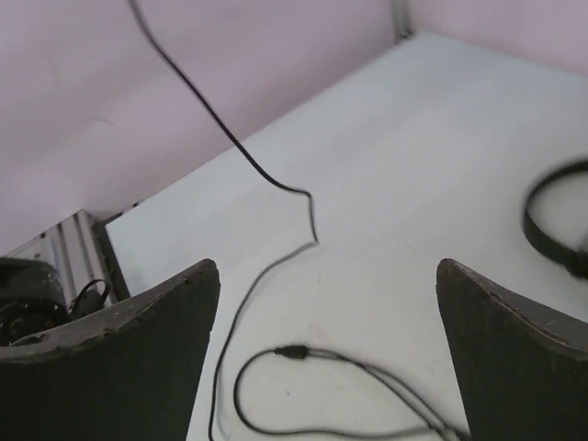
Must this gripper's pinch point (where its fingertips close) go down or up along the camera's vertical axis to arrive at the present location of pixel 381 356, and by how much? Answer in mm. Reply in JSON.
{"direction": "down", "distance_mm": 115}

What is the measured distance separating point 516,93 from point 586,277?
34.0cm

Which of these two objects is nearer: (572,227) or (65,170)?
(572,227)

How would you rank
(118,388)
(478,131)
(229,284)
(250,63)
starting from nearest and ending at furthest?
(118,388)
(229,284)
(478,131)
(250,63)

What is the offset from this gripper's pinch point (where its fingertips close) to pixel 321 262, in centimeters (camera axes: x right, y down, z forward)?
(2.2, 3.3, 33.2)

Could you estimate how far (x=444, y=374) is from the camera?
350 millimetres

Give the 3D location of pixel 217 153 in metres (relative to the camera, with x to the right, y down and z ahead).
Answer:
(-0.147, -0.130, 0.787)

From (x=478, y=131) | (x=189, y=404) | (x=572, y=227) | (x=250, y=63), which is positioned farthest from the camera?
(x=250, y=63)

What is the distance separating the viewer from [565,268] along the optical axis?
373 mm

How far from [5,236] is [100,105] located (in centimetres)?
27.0

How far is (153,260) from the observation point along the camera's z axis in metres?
0.578

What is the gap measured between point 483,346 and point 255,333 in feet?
1.207

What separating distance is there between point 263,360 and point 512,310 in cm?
36.4

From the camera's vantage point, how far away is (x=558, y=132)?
1.619 ft

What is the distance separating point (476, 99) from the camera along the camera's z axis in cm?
59.1

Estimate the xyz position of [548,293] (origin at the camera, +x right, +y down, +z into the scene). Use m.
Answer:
(0.249, 0.072, 0.365)

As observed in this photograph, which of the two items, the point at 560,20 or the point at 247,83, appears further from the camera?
the point at 247,83

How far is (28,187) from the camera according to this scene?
661mm

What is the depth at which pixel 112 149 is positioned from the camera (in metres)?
0.691

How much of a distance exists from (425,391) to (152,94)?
23.75 inches

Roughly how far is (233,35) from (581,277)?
62.7 centimetres

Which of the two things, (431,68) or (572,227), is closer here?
(572,227)

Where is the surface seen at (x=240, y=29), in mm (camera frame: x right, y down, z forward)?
(-91, -328, 688)

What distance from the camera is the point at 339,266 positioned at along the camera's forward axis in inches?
18.37

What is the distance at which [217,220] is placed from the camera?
592 mm

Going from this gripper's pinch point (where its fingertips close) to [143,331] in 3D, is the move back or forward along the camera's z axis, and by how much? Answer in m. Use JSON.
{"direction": "back", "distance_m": 0.056}

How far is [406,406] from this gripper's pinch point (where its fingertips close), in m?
0.260
